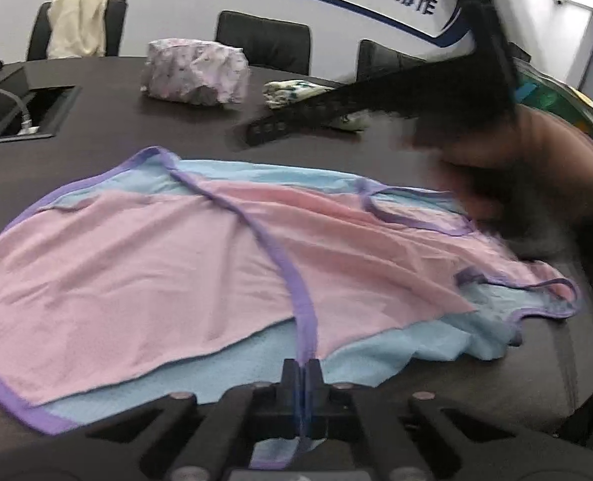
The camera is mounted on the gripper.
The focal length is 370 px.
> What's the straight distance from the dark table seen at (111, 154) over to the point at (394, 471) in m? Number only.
0.388
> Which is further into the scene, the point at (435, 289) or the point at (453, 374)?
point at (435, 289)
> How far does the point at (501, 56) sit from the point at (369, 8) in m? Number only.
3.166
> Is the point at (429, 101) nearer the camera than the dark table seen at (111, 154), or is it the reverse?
point at (429, 101)
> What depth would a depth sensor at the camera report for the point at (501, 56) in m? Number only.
0.134
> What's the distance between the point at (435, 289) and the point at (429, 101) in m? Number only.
0.142
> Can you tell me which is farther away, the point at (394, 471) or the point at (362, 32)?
point at (362, 32)
